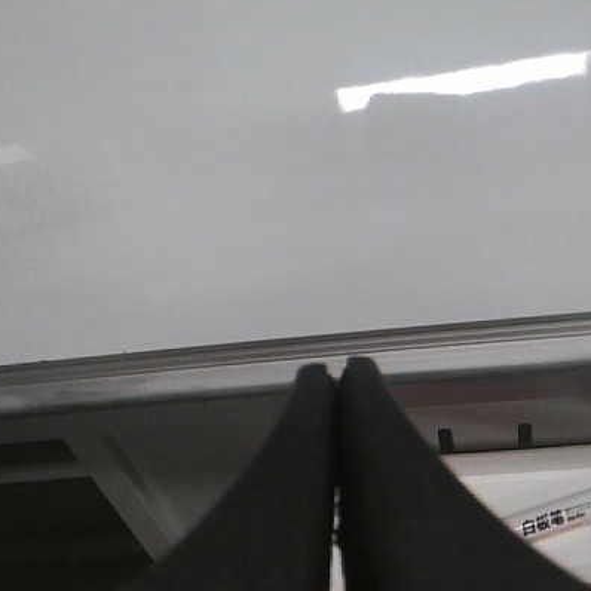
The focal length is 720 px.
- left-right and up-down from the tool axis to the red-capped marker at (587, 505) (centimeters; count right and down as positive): (13.0, 20.1)
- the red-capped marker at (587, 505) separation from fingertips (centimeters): 31.3
